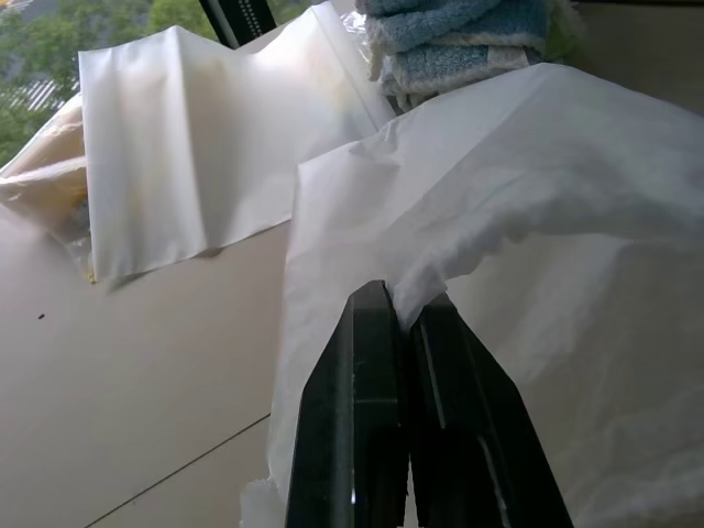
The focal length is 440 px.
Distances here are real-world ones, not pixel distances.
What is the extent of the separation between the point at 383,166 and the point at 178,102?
14.9 cm

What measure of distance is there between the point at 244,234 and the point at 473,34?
0.579ft

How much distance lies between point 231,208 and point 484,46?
180mm

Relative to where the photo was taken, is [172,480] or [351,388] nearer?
[351,388]

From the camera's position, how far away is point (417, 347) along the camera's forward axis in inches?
2.75

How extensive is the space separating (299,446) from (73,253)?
11.68 inches

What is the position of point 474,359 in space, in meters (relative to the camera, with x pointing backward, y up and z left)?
(-0.067, -0.014, -0.019)

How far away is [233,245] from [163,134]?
0.09 meters

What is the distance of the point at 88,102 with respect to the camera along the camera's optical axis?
0.917ft

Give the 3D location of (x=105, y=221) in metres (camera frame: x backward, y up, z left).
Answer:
(-0.274, 0.028, 0.158)

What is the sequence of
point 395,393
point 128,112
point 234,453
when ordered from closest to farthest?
point 395,393, point 234,453, point 128,112

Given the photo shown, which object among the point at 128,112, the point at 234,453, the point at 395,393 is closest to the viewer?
the point at 395,393

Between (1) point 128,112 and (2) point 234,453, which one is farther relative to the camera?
(1) point 128,112

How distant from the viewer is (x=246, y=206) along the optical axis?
27.8cm

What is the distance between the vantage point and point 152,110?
0.923 feet

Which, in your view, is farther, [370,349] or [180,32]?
[180,32]

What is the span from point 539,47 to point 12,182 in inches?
13.41

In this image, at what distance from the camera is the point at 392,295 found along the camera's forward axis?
0.08m

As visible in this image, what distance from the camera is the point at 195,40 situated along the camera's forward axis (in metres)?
0.30

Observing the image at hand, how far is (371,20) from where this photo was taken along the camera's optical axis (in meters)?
0.28

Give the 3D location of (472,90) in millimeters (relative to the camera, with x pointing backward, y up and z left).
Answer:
(-245, 99, -67)

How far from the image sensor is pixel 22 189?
286 mm

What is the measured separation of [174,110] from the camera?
0.919 ft
